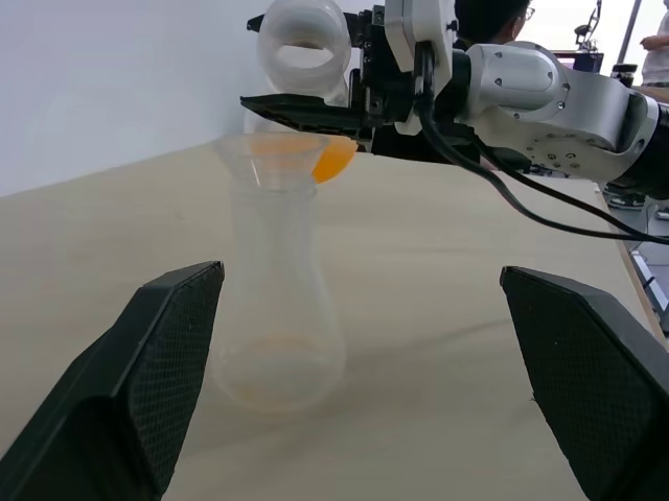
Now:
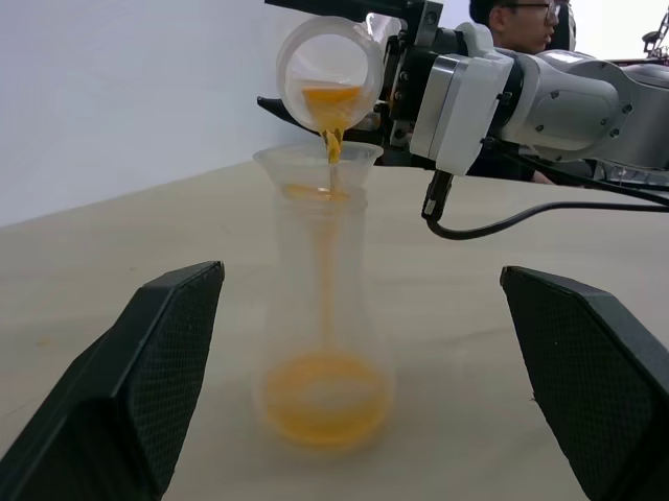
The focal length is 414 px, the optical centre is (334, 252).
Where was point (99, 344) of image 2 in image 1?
on the gripper
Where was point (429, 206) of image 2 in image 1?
moved
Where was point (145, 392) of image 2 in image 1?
on the gripper
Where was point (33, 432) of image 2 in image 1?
on the gripper
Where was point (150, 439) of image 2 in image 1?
on the gripper
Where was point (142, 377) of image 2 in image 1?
on the gripper
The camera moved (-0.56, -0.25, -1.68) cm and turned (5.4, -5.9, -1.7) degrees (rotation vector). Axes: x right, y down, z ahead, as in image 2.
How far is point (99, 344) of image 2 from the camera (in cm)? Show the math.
Match in image 1: it moves with the camera, so can't triangulate
Depth by eye ≈ 6.2 cm
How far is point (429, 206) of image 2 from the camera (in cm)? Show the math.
Match in image 1: it moved, so can't triangulate
Depth by eye ≈ 22.4 cm
